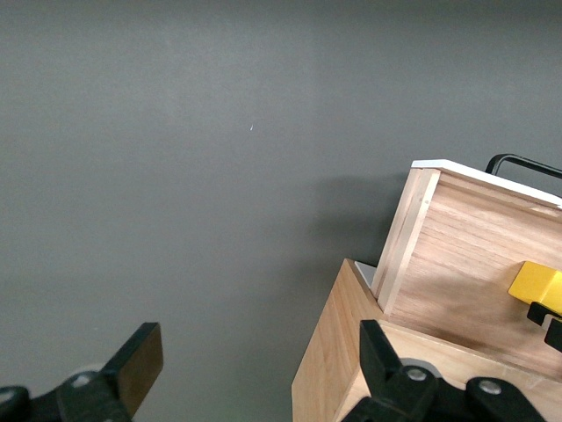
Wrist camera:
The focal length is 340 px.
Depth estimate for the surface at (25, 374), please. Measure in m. Looks like 0.605m.
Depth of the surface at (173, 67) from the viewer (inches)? 19.3in, roughly.
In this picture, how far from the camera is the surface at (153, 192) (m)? Somewhere near 0.531m.
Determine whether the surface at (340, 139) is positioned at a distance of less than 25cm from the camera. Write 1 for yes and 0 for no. 0
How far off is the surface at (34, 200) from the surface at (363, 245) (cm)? About 52.9cm.
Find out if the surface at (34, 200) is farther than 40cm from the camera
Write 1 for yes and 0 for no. 1
